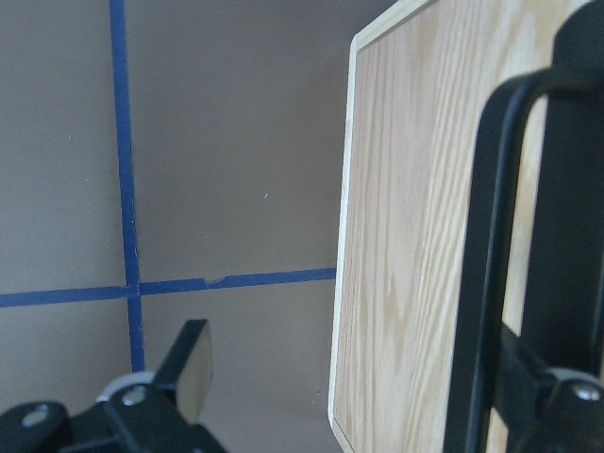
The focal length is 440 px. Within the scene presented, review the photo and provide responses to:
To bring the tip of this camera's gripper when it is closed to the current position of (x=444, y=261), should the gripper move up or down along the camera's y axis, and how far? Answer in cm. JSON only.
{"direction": "up", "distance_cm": 2.0}

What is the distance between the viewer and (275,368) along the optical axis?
0.38 meters

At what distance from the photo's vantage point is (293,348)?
383mm

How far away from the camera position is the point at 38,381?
0.33m

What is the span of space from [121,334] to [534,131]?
317mm

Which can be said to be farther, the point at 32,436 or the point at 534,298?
the point at 534,298

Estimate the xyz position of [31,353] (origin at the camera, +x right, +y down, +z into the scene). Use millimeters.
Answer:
(-209, 97, 330)

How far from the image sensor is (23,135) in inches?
12.17

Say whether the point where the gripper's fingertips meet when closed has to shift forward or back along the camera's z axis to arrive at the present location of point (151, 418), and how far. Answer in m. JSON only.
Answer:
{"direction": "back", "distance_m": 0.067}

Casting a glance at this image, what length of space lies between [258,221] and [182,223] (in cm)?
5.9

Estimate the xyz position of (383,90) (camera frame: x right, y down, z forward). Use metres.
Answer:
(0.049, -0.090, 0.295)

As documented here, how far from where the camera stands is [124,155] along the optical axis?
0.33 m

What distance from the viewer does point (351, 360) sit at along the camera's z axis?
13.49 inches

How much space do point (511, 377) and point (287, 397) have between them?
0.30m

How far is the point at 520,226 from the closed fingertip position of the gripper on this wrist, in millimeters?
84

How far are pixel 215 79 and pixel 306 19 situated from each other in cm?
8.6

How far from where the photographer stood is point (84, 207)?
326 millimetres

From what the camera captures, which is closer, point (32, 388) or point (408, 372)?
point (408, 372)

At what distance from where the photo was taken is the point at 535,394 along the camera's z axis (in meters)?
0.11

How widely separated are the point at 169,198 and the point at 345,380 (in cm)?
20.0

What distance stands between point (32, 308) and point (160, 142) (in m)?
0.15

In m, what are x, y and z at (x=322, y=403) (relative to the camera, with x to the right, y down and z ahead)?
(0.011, 0.161, 0.398)

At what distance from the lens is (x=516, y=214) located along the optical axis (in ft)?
0.58

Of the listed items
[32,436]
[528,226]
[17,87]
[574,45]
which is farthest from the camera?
[17,87]

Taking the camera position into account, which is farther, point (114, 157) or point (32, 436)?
point (114, 157)

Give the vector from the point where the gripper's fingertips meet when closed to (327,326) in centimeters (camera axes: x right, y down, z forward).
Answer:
(0.4, 5.0, 22.9)

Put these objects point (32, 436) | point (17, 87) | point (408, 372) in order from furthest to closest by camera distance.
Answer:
point (17, 87), point (408, 372), point (32, 436)
